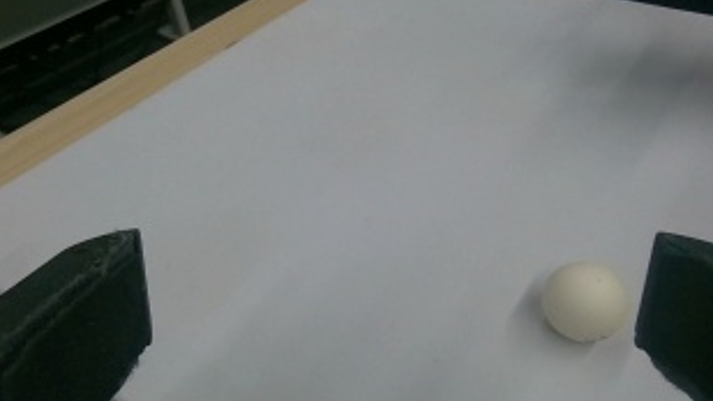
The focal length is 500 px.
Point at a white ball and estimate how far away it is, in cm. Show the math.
Location: (584, 296)
Edge pixels: (586, 263), (586, 339)
Apparent size = 339 - 263 = 76 px
True size ≈ 3.7 cm
Depth = focal length * true size / apparent size = 500 * 3.7 / 76 = 24.3 cm
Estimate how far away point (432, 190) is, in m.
0.337
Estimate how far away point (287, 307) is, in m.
0.280
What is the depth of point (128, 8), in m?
1.884
